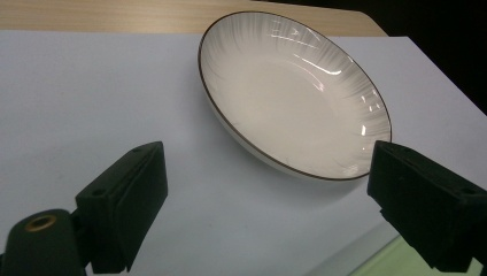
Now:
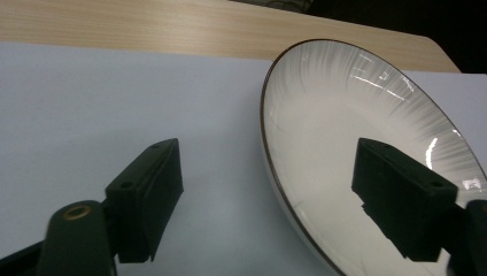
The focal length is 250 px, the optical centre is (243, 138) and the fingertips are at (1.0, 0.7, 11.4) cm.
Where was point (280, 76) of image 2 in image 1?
[217, 42]
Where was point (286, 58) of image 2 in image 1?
[219, 27]
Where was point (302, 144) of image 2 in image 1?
[244, 92]
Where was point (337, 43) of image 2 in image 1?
[262, 13]
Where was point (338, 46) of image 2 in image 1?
[263, 16]
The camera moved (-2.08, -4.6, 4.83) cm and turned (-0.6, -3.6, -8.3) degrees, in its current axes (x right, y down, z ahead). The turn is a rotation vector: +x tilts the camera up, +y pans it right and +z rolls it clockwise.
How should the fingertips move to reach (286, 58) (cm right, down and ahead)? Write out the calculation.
Same point in image 1: (219, 27)
Lens distortion: small
With the camera's turn undone = (219, 27) rotated by (0.6, 3.6, 8.3) degrees = (251, 23)
Shift in x = 251 − 286 = -35 px
Pixels from centre = 251 − 243 = 8 px
Depth = (focal length × move right − pixels from centre × move ahead) / shift = (250 × (-2.08) − 8 × 4.83) / (-35) = (-520 − 38.64) / (-35) = -558.64 / (-35) = 16.0 cm
Right of the camera = (x − centre x) × depth / focal length = (286 − 243) × 16.0 / 250 = 2.8 cm
Down from the camera = (y − centre y) × depth / focal length = (58 − 138) × 16.0 / 250 = -5.1 cm
Offset = (right, down, depth) − fingertips = (2.8, -5.1, 16.0) − (1.0, 0.7, 11.4) = (1.8, -5.8, 4.6) cm
If I closed now, would that point be between the fingertips? no
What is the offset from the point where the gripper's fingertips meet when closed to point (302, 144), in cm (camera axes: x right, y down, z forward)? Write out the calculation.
Same point in image 1: (244, 92)
Lens distortion: small
With the camera's turn undone = (244, 92) rotated by (0.6, 3.6, 8.3) degrees = (267, 91)
Shift in y = 91 − 144 = -53 px
Pixels from centre = 91 − 138 = -47 px
Depth = (focal length × move down − pixels from centre × move ahead) / shift = (250 × (-4.6) − (-47) × 4.83) / (-53) = (-1150 − (-227.01)) / (-53) = -922.99 / (-53) = 17.4 cm
Right of the camera = (x − centre x) × depth / focal length = (302 − 243) × 17.4 / 250 = 4.1 cm
Down from the camera = (y − centre y) × depth / focal length = (144 − 138) × 17.4 / 250 = 0.4 cm
Offset = (right, down, depth) − fingertips = (4.1, 0.4, 17.4) − (1.0, 0.7, 11.4) = (3.1, -0.3, 6.0) cm
If I closed now, would that point be between the fingertips? no
